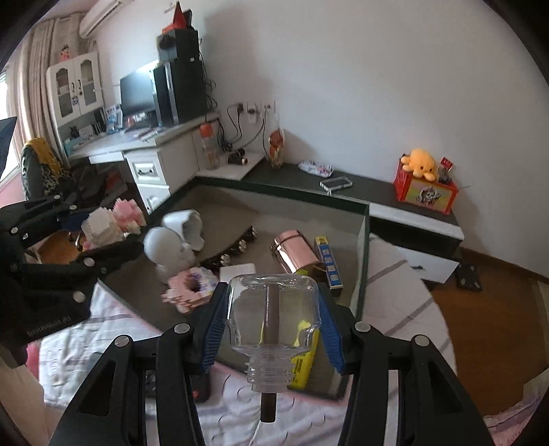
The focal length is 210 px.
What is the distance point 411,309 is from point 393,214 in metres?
0.77

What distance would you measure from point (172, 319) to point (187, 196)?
0.20 metres

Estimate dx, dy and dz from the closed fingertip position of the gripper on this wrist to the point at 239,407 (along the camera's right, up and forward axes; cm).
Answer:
(-2.7, -11.2, 0.9)

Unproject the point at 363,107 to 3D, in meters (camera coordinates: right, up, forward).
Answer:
(0.475, 0.652, 0.856)

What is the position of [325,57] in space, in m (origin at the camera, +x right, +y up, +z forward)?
(0.279, 0.887, 0.745)

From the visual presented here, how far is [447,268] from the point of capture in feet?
2.66

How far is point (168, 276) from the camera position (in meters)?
0.22

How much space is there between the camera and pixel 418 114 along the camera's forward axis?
0.75 m

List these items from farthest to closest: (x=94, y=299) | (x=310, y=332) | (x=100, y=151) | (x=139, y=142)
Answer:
(x=100, y=151)
(x=139, y=142)
(x=94, y=299)
(x=310, y=332)

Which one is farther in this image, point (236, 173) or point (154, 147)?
point (236, 173)

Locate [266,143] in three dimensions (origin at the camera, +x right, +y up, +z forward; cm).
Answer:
(-2.2, 55.3, 118.8)

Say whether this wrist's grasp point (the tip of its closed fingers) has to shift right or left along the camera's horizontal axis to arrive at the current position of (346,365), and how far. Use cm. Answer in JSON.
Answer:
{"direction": "right", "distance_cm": 2.6}

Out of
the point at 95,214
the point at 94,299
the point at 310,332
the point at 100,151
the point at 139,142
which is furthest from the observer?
the point at 100,151

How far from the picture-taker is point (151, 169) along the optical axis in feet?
2.96

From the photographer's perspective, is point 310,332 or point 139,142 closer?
point 310,332

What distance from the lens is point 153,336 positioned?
0.19 metres

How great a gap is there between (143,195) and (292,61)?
3.637 ft

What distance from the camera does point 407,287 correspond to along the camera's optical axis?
0.707ft

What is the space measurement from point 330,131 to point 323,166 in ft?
0.68

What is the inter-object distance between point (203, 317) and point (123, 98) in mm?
1829

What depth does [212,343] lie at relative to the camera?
7.7 centimetres

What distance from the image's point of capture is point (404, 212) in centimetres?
83.5

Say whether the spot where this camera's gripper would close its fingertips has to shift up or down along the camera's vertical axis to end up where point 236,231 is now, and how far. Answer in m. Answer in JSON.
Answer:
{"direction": "up", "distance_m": 0.043}

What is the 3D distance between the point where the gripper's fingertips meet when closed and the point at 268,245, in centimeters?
15.1

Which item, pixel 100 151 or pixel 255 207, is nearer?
pixel 255 207

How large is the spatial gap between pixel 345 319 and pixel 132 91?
1.76 metres

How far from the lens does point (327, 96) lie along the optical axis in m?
0.89
